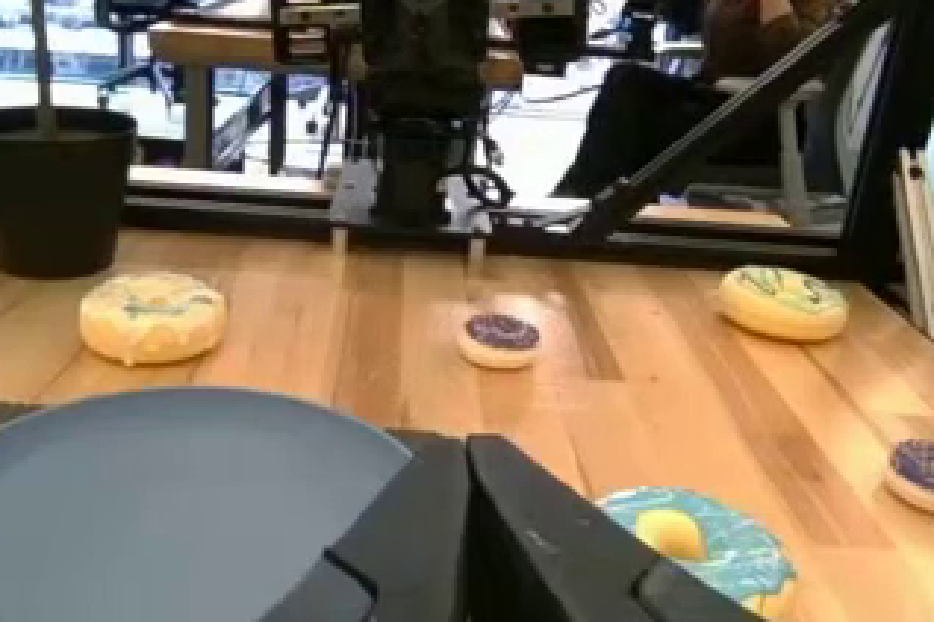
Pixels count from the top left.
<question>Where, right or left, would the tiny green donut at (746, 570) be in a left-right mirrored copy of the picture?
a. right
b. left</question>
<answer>b</answer>
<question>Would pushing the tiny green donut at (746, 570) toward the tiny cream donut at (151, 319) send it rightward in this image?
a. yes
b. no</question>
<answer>b</answer>
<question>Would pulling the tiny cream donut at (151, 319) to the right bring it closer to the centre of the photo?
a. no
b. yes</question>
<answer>b</answer>
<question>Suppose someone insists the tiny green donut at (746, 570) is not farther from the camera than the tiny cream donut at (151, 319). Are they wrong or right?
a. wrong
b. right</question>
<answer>b</answer>
